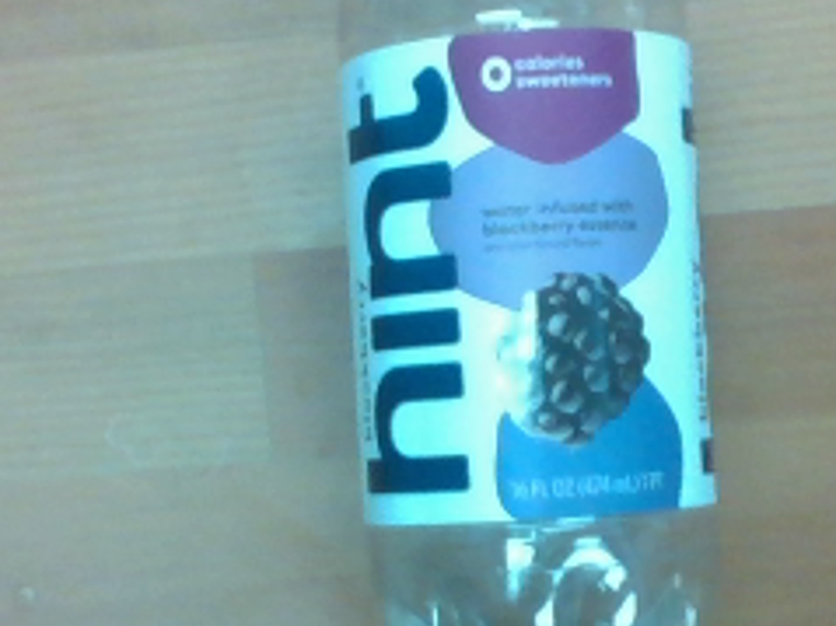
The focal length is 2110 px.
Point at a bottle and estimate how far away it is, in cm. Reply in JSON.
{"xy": [515, 82], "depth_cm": 35.0}
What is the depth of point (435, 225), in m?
0.353
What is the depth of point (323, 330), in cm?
40.4
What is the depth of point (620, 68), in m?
0.356
